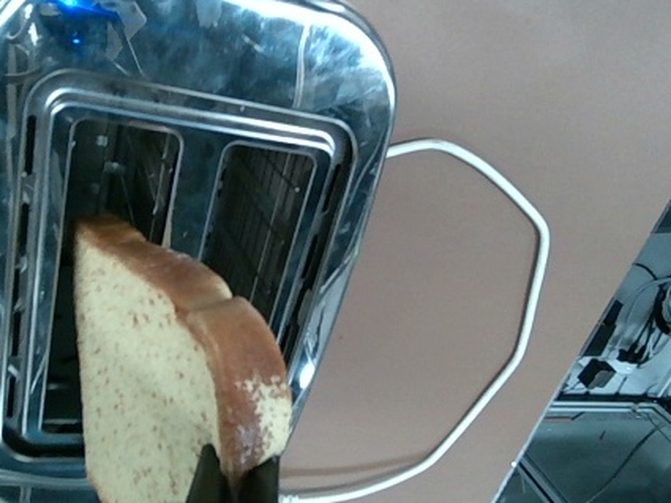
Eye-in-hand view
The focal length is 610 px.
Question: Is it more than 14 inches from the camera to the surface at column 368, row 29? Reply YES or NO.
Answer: NO.

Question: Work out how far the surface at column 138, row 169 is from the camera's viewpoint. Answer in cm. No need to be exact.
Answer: 22 centimetres.

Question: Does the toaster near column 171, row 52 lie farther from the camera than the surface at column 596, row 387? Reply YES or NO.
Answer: NO.

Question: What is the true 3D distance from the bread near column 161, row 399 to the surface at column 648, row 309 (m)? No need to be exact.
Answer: 1.91 metres.

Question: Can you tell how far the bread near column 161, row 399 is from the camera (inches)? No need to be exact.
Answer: 7 inches.

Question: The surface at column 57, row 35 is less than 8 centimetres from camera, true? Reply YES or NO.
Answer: NO.

